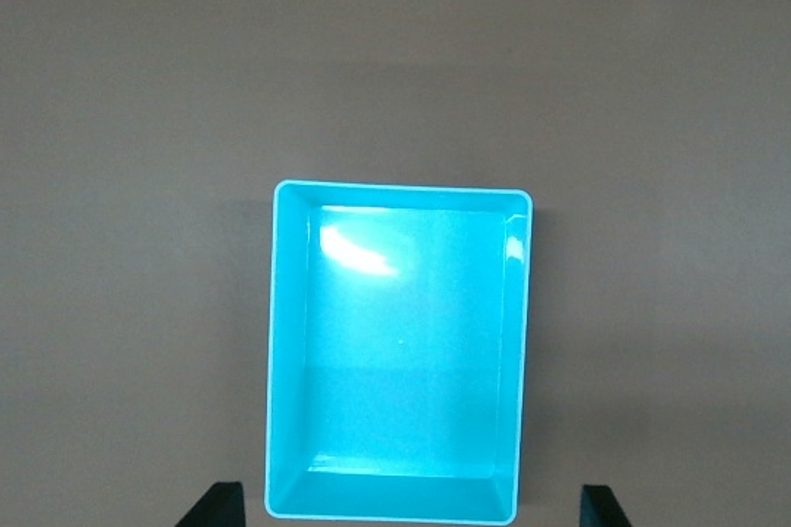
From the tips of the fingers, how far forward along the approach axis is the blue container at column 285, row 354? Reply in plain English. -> 40.6 cm along the approach axis.
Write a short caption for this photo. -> Empty blue tray on a grey-brown surface
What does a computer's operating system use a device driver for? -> It uses a device driver to communicate with and control a piece of hardware, such as a printer.
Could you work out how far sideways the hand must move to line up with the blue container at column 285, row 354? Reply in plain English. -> It comes to 15.3 cm to the left.
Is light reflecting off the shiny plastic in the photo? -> Yes, there are bright reflections on the shiny plastic.
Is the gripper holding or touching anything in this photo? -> No, the gripper doesn't appear to be holding or touching anything.
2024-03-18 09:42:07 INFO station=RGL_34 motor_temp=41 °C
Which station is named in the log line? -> The station named in the log line is RGL_34.
